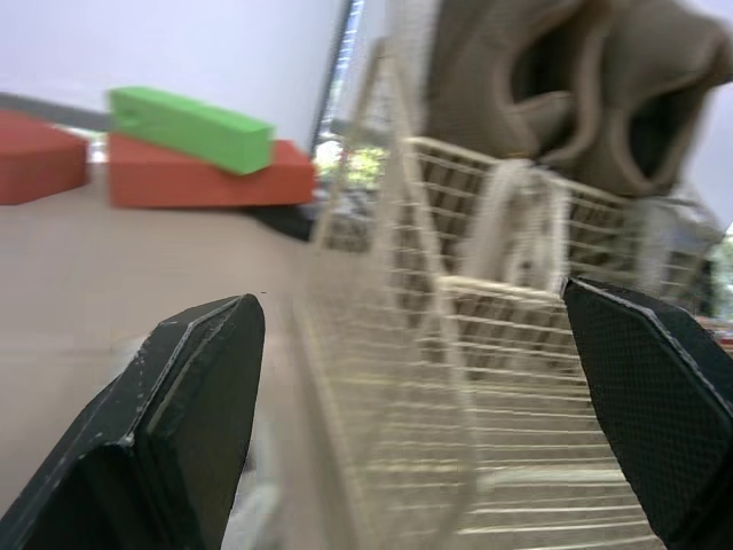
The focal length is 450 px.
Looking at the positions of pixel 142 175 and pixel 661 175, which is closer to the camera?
pixel 661 175

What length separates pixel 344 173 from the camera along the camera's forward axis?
0.924 ft

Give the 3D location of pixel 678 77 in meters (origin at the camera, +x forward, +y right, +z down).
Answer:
(0.215, 0.148, -0.094)

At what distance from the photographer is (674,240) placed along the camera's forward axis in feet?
0.807

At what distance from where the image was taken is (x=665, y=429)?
2.55 inches

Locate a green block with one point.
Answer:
[189,128]

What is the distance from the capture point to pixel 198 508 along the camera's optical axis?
0.062m

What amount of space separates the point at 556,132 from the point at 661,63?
0.055 metres

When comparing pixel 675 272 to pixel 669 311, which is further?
pixel 675 272

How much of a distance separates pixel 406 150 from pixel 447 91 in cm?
4.0

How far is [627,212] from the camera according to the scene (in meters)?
0.259

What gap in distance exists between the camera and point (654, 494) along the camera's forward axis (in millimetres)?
68

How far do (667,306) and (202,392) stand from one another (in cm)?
7.4

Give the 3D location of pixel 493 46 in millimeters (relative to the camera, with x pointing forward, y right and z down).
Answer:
(198, 54, -100)

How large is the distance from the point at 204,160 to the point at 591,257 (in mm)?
366

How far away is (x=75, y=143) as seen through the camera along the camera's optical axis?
16.02 inches

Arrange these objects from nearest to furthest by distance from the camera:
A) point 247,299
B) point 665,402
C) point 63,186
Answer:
point 665,402, point 247,299, point 63,186

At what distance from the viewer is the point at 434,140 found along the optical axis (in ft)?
0.751
